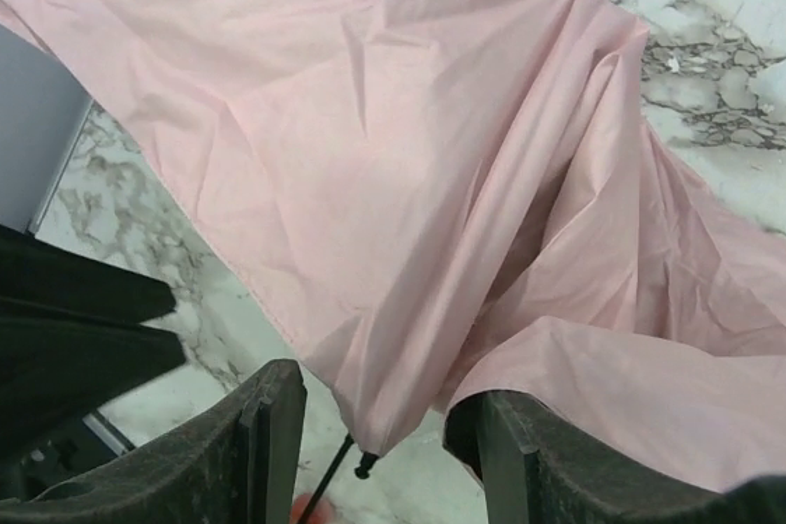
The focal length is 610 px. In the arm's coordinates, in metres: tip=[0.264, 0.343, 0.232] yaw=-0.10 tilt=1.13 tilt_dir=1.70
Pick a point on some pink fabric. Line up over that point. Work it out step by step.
Pink fabric: pixel (406, 154)
Where the gripper would land: (386, 374)
Error right in the image ≈ 0.010 m
Error up in the image ≈ 0.051 m
Image right, in the arm's axes = (cos(yaw), sin(yaw)) = (cos(-0.10), sin(-0.10)) = (0.995, -0.100)
Image up, in the arm's axes = (-sin(yaw), cos(yaw)) = (0.100, 0.995)
Move = error right × image right + error up × image up = 0.010 × (0.995, -0.100) + 0.051 × (0.100, 0.995) = (0.015, 0.050) m
Target = tip + move = (0.264, 0.343) + (0.015, 0.050) = (0.279, 0.393) m
Length of the move = √(0.015² + 0.050²) = 0.052 m
Lined up before moving (within 0.02 m)? 0.052 ≥ 0.02, so no
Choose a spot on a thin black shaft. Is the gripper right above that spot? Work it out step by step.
Thin black shaft: pixel (311, 503)
Where the gripper would land: (386, 374)
Error right in the image ≈ -0.167 m
Error up in the image ≈ -0.062 m
Image right, in the arm's axes = (cos(yaw), sin(yaw)) = (cos(-0.10), sin(-0.10)) = (0.995, -0.100)
Image up, in the arm's axes = (-sin(yaw), cos(yaw)) = (0.100, 0.995)
Move = error right × image right + error up × image up = -0.167 × (0.995, -0.100) + (-0.062) × (0.100, 0.995) = (-0.172, -0.045) m
Target = tip + move = (0.264, 0.343) + (-0.172, -0.045) = (0.092, 0.298) m
Length of the move = √((-0.172)² + (-0.045)²) = 0.178 m
Lined up (within 0.02 m)? 0.178 ≥ 0.02, so no
